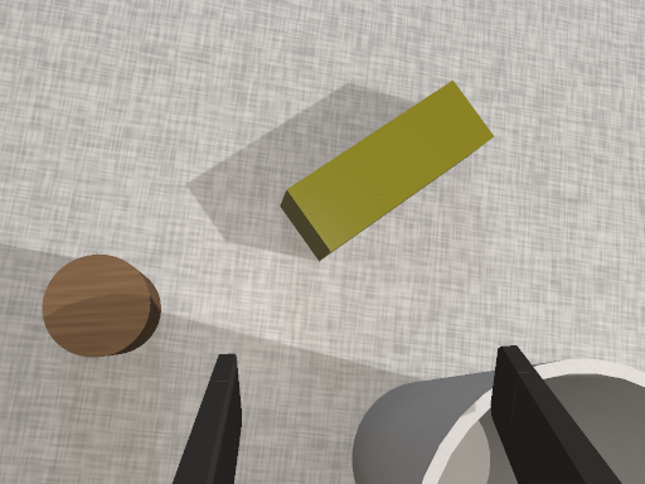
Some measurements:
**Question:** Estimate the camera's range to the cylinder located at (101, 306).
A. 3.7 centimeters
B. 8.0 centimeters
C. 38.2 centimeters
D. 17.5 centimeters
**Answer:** D. 17.5 centimeters

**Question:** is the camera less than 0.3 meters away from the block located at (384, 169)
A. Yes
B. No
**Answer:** A. Yes

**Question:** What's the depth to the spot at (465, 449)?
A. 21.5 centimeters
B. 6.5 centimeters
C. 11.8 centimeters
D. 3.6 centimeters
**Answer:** A. 21.5 centimeters

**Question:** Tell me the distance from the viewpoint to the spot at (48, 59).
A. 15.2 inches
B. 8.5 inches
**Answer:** B. 8.5 inches

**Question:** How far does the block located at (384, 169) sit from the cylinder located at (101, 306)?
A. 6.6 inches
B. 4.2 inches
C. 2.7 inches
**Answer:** B. 4.2 inches

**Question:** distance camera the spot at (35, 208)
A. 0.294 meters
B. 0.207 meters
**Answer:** B. 0.207 meters

